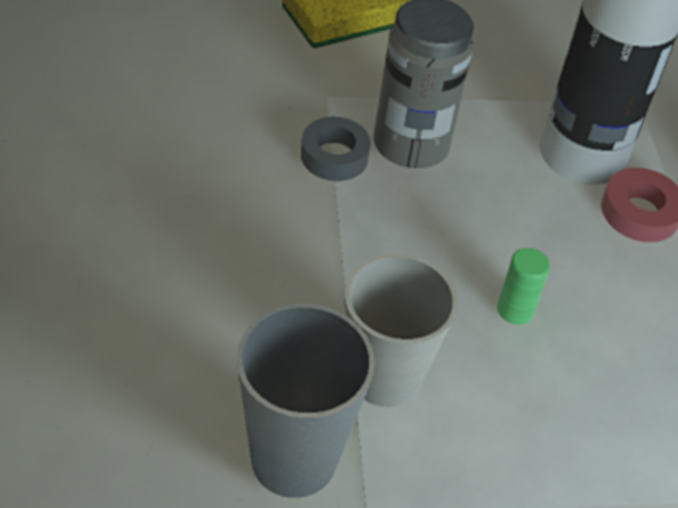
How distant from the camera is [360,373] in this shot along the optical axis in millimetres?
696

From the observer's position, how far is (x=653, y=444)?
790 millimetres

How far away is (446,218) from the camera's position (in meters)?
0.91

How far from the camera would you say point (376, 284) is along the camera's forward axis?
77.3 cm

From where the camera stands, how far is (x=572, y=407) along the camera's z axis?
0.80 m

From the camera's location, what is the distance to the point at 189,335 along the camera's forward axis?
32.14 inches
